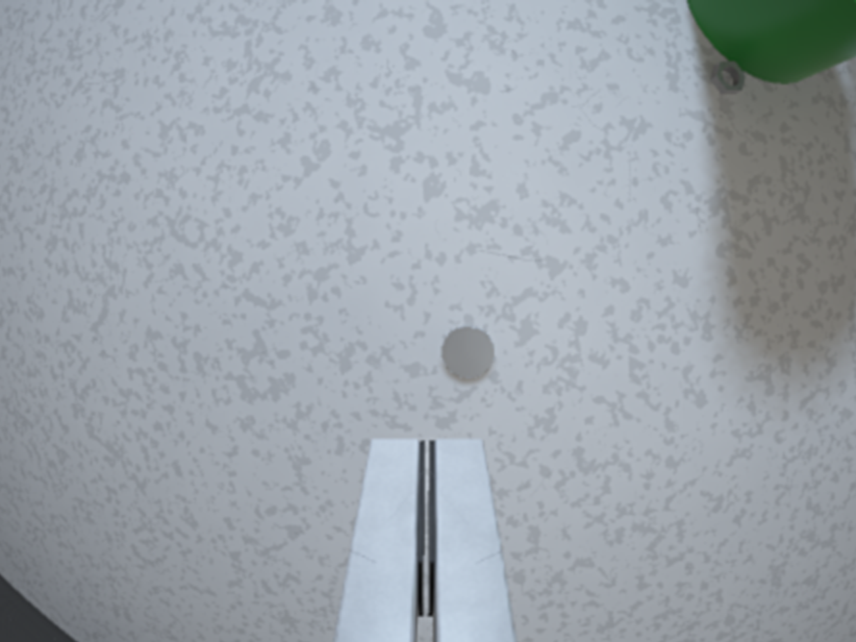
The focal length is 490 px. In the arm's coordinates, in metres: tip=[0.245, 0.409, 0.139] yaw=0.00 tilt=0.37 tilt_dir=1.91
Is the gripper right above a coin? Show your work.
Coin: pixel (468, 352)
Going straight down, the gripper lands at: (461, 347)
Gap right in the image ≈ 0.002 m
Gap up in the image ≈ -0.002 m
Image right, in the arm's axes = (cos(yaw), sin(yaw)) = (cos(0.00), sin(0.00)) = (1.000, 0.000)
Image up, in the arm's axes = (-sin(yaw), cos(yaw)) = (0.000, 1.000)
Move = gap right × image right + gap up × image up = 0.002 × (1.000, 0.000) + (-0.002) × (0.000, 1.000) = (0.002, -0.002) m
Target = tip + move = (0.245, 0.409) + (0.002, -0.002) = (0.247, 0.407) m
Length of the move = √(0.002² + (-0.002)²) = 0.003 m
Lined up (within 0.02 m)? 0.003 < 0.02, so yes
